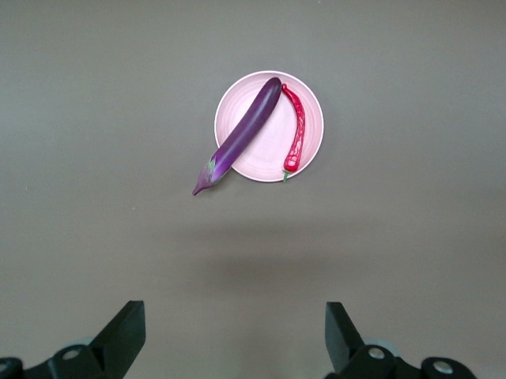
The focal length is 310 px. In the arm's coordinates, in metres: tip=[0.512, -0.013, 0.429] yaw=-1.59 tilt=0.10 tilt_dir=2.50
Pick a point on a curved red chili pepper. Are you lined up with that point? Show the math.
Curved red chili pepper: pixel (292, 161)
Where the gripper would land: (262, 187)
Offset right in the image ≈ 0.056 m
Offset up in the image ≈ 0.052 m
Image right, in the arm's axes = (cos(yaw), sin(yaw)) = (cos(-1.59), sin(-1.59)) = (-0.019, -1.000)
Image up, in the arm's axes = (-sin(yaw), cos(yaw)) = (1.000, -0.019)
Move = offset right × image right + offset up × image up = 0.056 × (-0.019, -1.000) + 0.052 × (1.000, -0.019) = (0.051, -0.057) m
Target = tip + move = (0.512, -0.013) + (0.051, -0.057) = (0.563, -0.070) m
Length of the move = √(0.051² + (-0.057)²) = 0.076 m
Lined up (within 0.02 m)? 0.076 ≥ 0.02, so no
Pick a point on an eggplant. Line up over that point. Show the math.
Eggplant: pixel (257, 114)
Where the gripper would land: (262, 187)
Offset right in the image ≈ -0.007 m
Offset up in the image ≈ 0.136 m
Image right, in the arm's axes = (cos(yaw), sin(yaw)) = (cos(-1.59), sin(-1.59)) = (-0.019, -1.000)
Image up, in the arm's axes = (-sin(yaw), cos(yaw)) = (1.000, -0.019)
Move = offset right × image right + offset up × image up = -0.007 × (-0.019, -1.000) + 0.136 × (1.000, -0.019) = (0.136, 0.004) m
Target = tip + move = (0.512, -0.013) + (0.136, 0.004) = (0.648, -0.009) m
Length of the move = √(0.136² + 0.004²) = 0.136 m
Already lined up (within 0.02 m)? 0.136 ≥ 0.02, so no
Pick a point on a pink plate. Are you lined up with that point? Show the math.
Pink plate: pixel (261, 162)
Where the gripper would land: (262, 187)
Offset right in the image ≈ -0.002 m
Offset up in the image ≈ 0.050 m
Image right, in the arm's axes = (cos(yaw), sin(yaw)) = (cos(-1.59), sin(-1.59)) = (-0.019, -1.000)
Image up, in the arm's axes = (-sin(yaw), cos(yaw)) = (1.000, -0.019)
Move = offset right × image right + offset up × image up = -0.002 × (-0.019, -1.000) + 0.050 × (1.000, -0.019) = (0.050, 0.001) m
Target = tip + move = (0.512, -0.013) + (0.050, 0.001) = (0.562, -0.012) m
Length of the move = √(0.050² + 0.001²) = 0.050 m
Lined up (within 0.02 m)? 0.050 ≥ 0.02, so no
